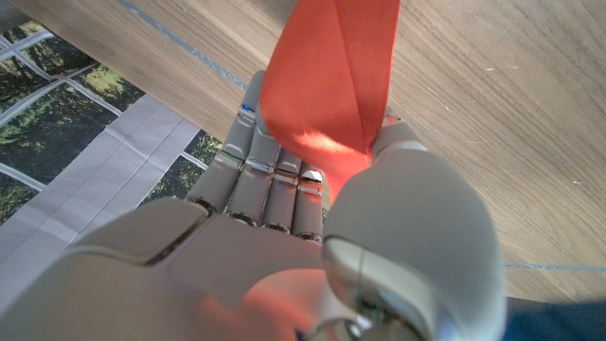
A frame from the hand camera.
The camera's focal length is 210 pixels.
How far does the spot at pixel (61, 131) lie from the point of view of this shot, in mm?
453 millimetres

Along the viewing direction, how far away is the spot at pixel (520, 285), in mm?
537 millimetres

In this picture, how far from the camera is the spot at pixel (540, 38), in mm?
177 millimetres

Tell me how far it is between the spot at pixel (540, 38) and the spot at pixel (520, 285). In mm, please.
619 millimetres

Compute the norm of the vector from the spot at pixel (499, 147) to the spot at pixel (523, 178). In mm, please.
67 millimetres

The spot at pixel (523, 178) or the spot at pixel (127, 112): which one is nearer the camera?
the spot at pixel (523, 178)

